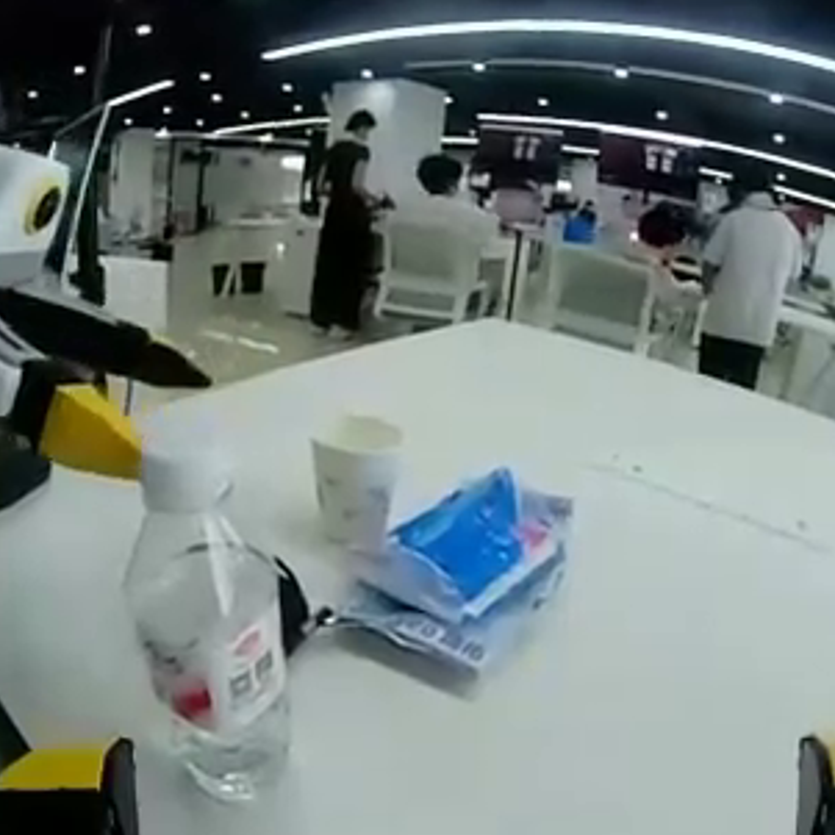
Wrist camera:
In reality, the paper cup at (359,484) is 5.8 cm wide.
Measured from the camera, the blue-and-white packet at (467,556) is 38.4 cm away.
The blue-and-white packet at (467,556) and the paper cup at (359,484) sit about 10.0 cm from each other.
In the real world, the longest dimension of the paper cup at (359,484) is about 10.1 cm.
